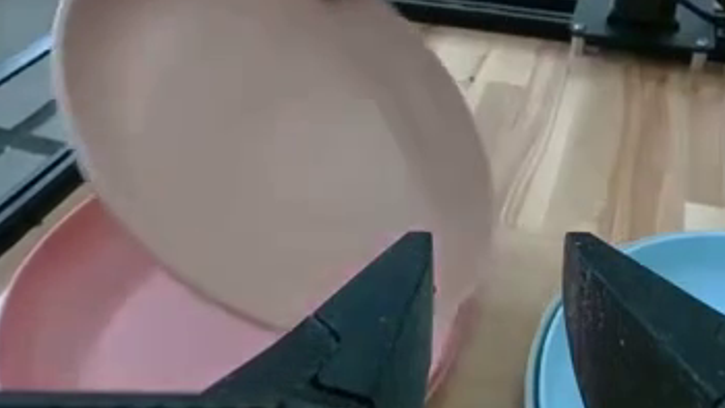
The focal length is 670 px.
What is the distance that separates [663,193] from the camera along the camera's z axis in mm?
445

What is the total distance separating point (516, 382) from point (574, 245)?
0.724 ft

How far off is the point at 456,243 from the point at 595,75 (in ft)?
1.084

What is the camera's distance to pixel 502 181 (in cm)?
47.0

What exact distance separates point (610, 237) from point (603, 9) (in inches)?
11.54

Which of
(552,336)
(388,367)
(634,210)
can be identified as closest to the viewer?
(388,367)

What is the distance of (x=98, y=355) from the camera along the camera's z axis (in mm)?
320

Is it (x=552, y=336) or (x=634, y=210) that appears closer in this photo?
(x=552, y=336)

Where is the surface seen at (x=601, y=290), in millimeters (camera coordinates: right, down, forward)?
(30, 11, 83)

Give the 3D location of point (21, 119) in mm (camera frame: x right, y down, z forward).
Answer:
(-1066, -275, 2242)

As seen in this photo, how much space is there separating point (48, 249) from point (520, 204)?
280 mm

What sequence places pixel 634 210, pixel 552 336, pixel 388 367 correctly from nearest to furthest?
pixel 388 367 → pixel 552 336 → pixel 634 210

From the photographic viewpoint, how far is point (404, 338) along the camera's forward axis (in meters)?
0.073

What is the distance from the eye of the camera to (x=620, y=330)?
0.256ft

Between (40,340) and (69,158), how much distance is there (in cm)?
23.8

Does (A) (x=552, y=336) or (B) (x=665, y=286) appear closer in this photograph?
(B) (x=665, y=286)

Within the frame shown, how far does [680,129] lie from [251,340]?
37.0cm

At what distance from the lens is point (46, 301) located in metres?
0.313

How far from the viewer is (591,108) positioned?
529 mm

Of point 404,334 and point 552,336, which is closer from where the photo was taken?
point 404,334

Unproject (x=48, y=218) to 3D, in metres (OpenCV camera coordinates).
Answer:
(-0.208, 0.008, 0.480)

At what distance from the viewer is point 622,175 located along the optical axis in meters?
0.464

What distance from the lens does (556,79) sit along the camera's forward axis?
566 mm
